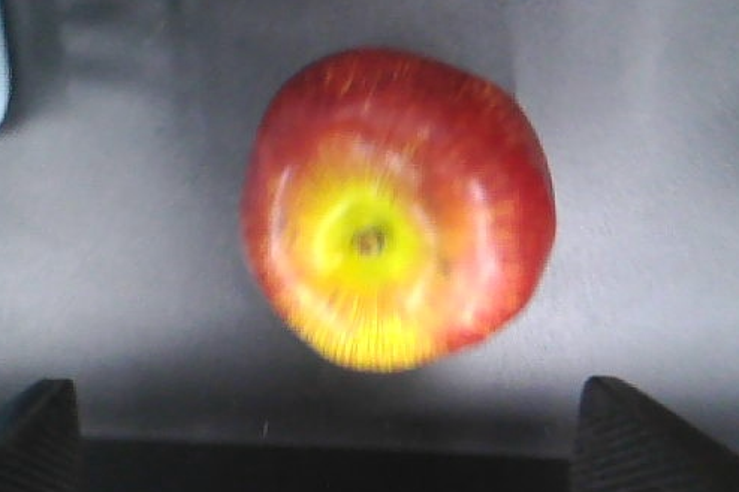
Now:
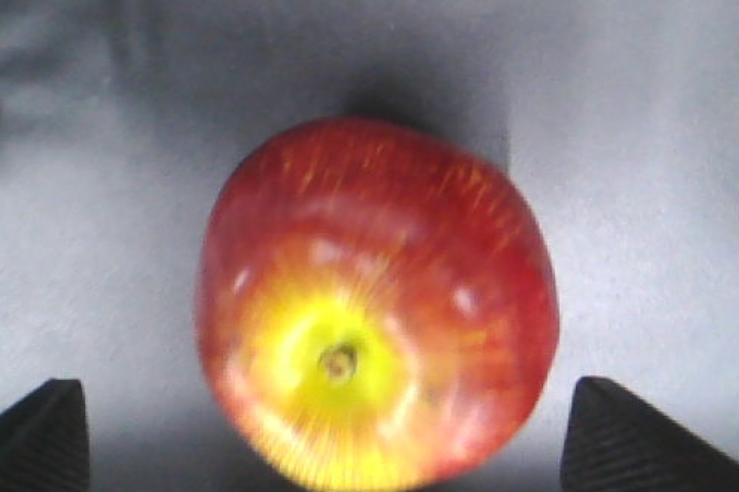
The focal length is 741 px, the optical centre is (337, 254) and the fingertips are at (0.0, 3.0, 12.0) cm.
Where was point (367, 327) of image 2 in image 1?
[393, 211]
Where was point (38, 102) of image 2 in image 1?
[98, 44]
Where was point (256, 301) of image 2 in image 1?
[301, 186]
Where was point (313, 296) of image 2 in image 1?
[349, 183]
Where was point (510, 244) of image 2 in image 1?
[516, 143]
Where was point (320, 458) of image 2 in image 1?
[349, 328]
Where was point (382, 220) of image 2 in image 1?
[408, 119]
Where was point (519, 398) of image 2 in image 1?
[521, 276]
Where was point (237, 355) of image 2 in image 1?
[281, 235]
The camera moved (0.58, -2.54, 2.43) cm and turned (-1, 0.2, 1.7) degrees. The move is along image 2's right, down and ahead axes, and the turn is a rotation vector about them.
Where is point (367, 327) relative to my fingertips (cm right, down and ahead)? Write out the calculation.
Same point in image 1: (393, 211)
Lens distortion: small
Without the rotation = (393, 211) rotated by (1, -0.2, -1.7) degrees = (389, 196)
Parallax in y = 196 - 327 = -131 px
Pixels from centre = 196 - 254 = -58 px
Depth = (focal length · move down - pixels from centre · move ahead) / parallax = (741 · (-2.54) - (-58) · 2.43) / (-131) = (-1882.14 - (-140.94)) / (-131) = -1741.2 / (-131) = 13.3 cm
Right of the camera = (x - centre x) · depth / focal length = (367 - 337) · 13.3 / 741 = 0.5 cm
Down from the camera = (y - centre y) · depth / focal length = (327 - 254) · 13.3 / 741 = 1.3 cm
From the fingertips = (right, down, depth) - fingertips = (0.5, 1.3, 13.3) - (0.0, 3.0, 12.0) = (0.5, -1.7, 1.3) cm
Would closing now pinch that exact spot? no
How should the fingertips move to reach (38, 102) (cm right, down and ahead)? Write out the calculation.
Same point in image 1: (98, 44)
Lens distortion: small
Without the rotation = (98, 44) rotated by (1, -0.2, -1.7) degrees = (88, 37)
Parallax in y = 37 - 102 = -65 px
Pixels from centre = 37 - 254 = -217 px
Depth = (focal length · move down - pixels from centre · move ahead) / parallax = (741 · (-2.54) - (-217) · 2.43) / (-65) = (-1882.14 - (-527.31)) / (-65) = -1354.83 / (-65) = 20.8 cm
Right of the camera = (x - centre x) · depth / focal length = (38 - 337) · 20.8 / 741 = -8.4 cm
Down from the camera = (y - centre y) · depth / focal length = (102 - 254) · 20.8 / 741 = -4.3 cm
From the fingertips = (right, down, depth) - fingertips = (-8.4, -4.3, 20.8) - (0.0, 3.0, 12.0) = (-8.4, -7.3, 8.8) cm
Would closing now pinch that exact spot? no
